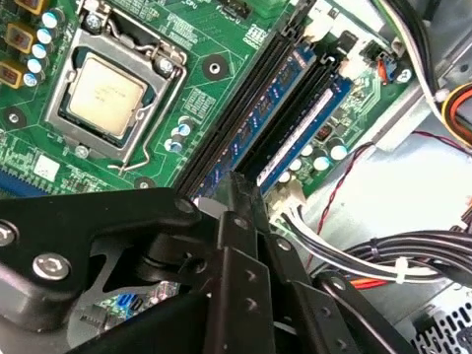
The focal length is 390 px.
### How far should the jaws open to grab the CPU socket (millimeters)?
51

